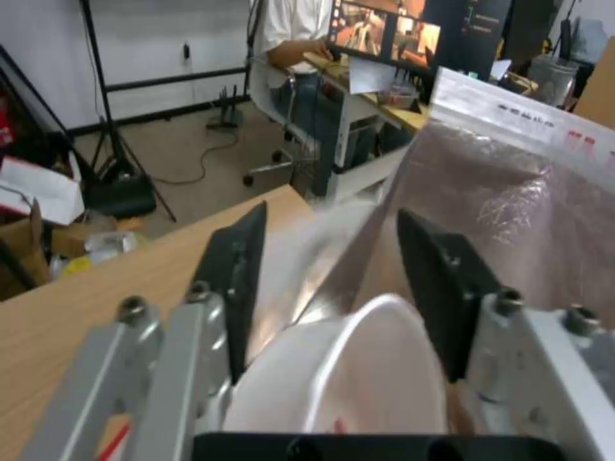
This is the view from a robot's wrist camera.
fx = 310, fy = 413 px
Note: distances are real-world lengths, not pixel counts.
line length the point at (292, 160) to the point at (141, 105) = 1.3 m
estimated depth of the point at (18, 77) = 1.9 m
the point at (292, 160) range from camera = 2.3 m
farther from camera (the point at (482, 386) vs the point at (293, 147)) = the point at (293, 147)
nearer of the point at (532, 162) and the point at (141, 105) = the point at (532, 162)
the point at (217, 26) distance from lens = 2.6 m
direct distance the point at (482, 386)–the point at (532, 162) = 0.2 m
